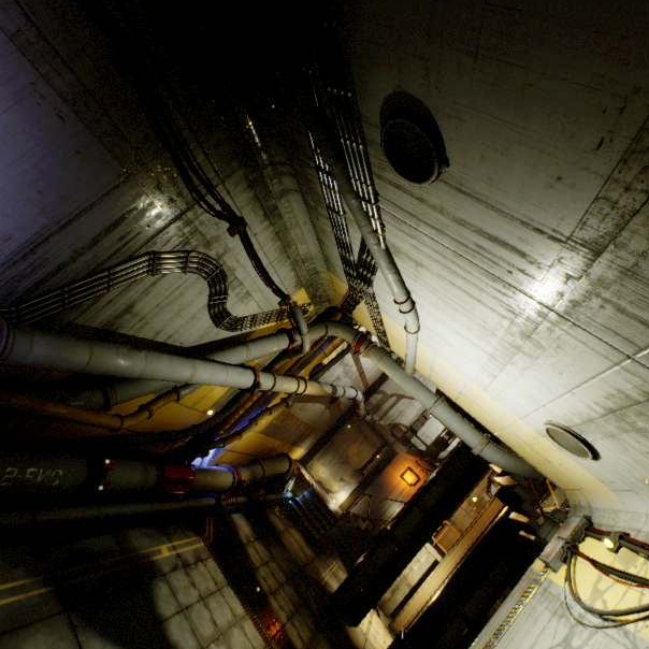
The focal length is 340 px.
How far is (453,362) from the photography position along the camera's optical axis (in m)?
7.25

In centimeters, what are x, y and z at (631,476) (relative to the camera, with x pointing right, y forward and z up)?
(465, 521, -230)

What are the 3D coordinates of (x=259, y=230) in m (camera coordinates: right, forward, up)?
(-1.36, 7.18, 1.97)

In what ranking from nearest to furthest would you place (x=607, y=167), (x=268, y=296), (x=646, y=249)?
(x=607, y=167), (x=646, y=249), (x=268, y=296)

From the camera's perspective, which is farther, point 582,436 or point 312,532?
point 312,532

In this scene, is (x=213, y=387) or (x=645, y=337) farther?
(x=213, y=387)

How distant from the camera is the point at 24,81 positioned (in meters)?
3.60

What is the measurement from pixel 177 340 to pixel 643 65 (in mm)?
7703

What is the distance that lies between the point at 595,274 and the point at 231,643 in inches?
354

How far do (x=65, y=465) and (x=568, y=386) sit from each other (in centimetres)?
805

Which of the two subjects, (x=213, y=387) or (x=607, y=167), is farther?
(x=213, y=387)

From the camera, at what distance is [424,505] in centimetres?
1309

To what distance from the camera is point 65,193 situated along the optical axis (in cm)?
445

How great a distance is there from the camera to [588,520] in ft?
22.3

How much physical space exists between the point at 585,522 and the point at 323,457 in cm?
1565

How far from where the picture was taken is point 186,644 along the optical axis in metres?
6.13

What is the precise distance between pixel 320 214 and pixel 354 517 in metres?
16.6

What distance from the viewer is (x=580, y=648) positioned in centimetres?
469

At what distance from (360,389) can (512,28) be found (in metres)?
19.5

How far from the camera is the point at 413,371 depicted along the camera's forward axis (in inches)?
375

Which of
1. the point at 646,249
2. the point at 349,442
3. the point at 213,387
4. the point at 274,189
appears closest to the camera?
the point at 646,249

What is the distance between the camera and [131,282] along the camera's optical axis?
19.0 feet

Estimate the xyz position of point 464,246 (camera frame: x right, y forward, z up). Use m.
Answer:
(1.71, 4.19, 0.96)
